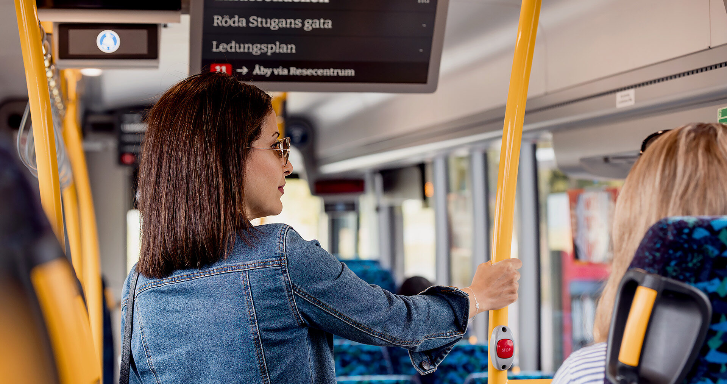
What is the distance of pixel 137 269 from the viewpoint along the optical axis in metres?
1.37

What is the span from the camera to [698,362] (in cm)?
78

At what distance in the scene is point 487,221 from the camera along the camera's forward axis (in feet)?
16.9

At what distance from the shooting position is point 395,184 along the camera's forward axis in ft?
22.7

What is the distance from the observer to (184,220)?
1.27 m

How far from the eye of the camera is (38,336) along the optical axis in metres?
0.36

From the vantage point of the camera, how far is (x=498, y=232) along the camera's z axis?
1573mm

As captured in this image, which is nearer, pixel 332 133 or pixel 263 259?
pixel 263 259

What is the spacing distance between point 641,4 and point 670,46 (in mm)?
302

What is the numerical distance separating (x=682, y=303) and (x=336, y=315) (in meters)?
0.66

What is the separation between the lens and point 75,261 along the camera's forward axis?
2.08m

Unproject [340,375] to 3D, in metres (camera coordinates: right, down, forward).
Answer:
(-0.15, 1.22, 4.14)

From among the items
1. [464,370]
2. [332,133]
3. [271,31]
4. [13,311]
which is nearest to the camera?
[13,311]

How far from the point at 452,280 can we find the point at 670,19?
12.4 feet

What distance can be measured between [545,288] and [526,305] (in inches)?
7.7

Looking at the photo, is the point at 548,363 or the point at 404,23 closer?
the point at 404,23

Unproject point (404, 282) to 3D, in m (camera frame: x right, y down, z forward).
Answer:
(0.29, 0.63, 4.35)

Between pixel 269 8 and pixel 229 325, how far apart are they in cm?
150

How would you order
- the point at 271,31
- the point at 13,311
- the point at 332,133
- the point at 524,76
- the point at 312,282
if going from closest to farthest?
the point at 13,311 → the point at 312,282 → the point at 524,76 → the point at 271,31 → the point at 332,133

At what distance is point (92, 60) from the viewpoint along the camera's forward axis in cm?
242

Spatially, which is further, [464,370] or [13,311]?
[464,370]

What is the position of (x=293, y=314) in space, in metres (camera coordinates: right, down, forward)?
(-0.14, 0.25, 1.26)

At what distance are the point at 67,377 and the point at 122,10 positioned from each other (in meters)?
2.19
